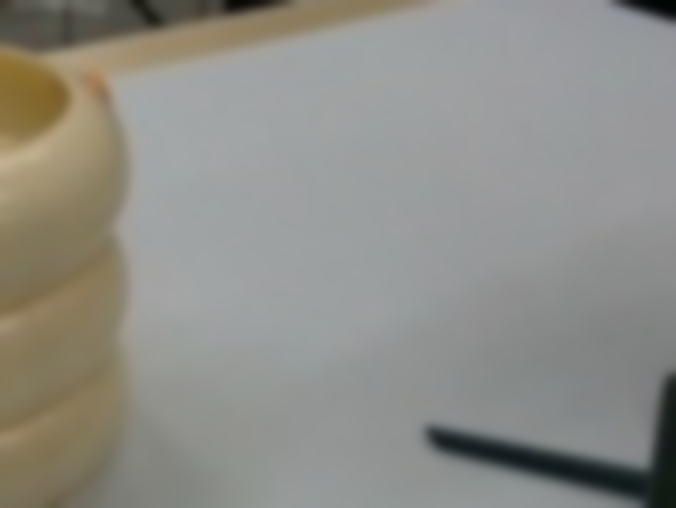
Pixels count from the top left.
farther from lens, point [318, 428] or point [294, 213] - Point [294, 213].
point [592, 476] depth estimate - 30 centimetres.
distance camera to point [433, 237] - 41 centimetres.
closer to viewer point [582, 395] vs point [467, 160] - Point [582, 395].
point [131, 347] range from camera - 32 centimetres.
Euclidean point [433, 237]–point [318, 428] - 13 centimetres.
